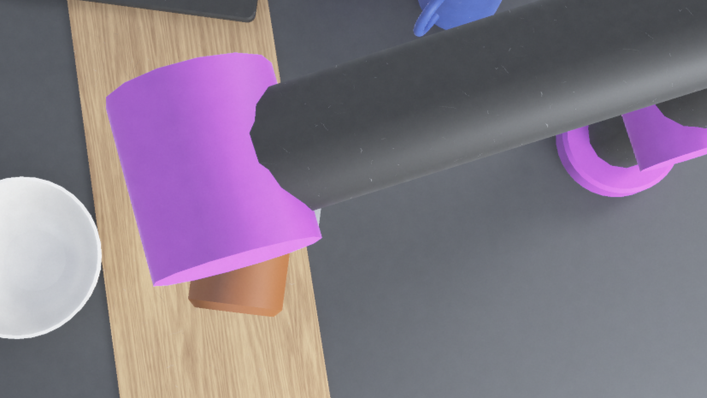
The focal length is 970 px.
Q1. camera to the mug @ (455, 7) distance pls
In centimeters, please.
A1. 93.0 cm or so.

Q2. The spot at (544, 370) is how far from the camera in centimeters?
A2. Roughly 96.0 cm.

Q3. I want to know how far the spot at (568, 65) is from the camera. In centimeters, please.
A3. It's roughly 46.8 cm from the lens.

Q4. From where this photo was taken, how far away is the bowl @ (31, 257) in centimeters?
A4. 95.5 cm or so.

